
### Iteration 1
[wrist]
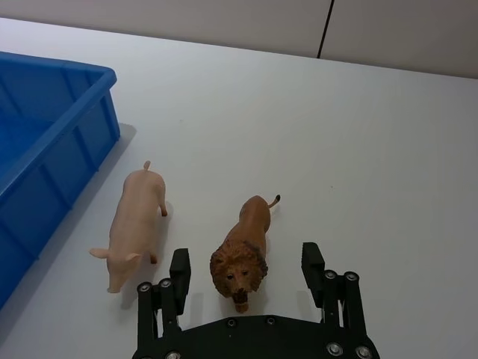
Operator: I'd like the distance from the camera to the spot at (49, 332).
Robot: Close to 18.8 cm.
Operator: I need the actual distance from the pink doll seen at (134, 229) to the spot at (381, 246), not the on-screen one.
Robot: Just about 19.8 cm.
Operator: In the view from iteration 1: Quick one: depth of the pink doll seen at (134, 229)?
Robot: Its depth is about 19.3 cm.

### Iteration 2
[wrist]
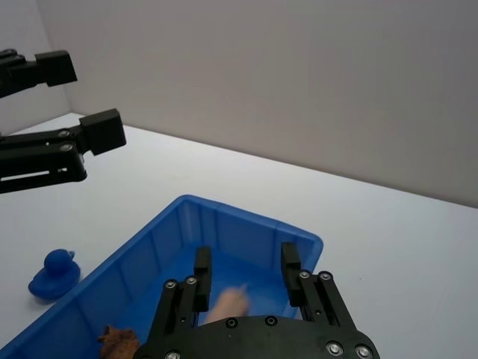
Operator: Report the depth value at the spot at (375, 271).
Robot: The camera is 35.8 cm from the spot at (375, 271).
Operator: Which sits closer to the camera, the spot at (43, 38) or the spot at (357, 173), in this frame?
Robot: The spot at (357, 173) is the nearer one.
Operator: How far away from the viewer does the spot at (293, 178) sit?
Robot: That's 52.7 cm.

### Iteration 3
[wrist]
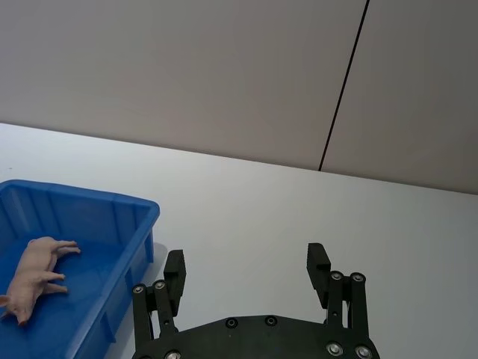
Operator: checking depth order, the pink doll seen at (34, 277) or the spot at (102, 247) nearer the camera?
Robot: It looks like the pink doll seen at (34, 277) is nearer.
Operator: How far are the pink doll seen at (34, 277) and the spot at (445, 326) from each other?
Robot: 42.1 cm
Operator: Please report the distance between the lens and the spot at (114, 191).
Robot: 44.7 cm from the camera.
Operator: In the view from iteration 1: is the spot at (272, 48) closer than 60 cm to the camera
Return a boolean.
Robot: True
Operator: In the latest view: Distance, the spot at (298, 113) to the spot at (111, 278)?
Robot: About 39.0 cm.
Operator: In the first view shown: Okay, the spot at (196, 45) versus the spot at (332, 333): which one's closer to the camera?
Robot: The spot at (332, 333) is in front.
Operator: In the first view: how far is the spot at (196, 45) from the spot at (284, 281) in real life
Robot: Looks like 41.2 cm.
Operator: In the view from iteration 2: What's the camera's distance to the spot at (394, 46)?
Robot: It's 40.2 cm away.
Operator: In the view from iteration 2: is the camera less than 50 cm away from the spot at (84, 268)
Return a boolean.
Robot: True
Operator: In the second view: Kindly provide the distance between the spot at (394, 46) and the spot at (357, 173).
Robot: Roughly 21.1 cm in a straight line.
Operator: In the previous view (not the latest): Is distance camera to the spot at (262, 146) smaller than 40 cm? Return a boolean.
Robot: False
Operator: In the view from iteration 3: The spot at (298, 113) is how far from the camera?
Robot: Around 50.5 cm.
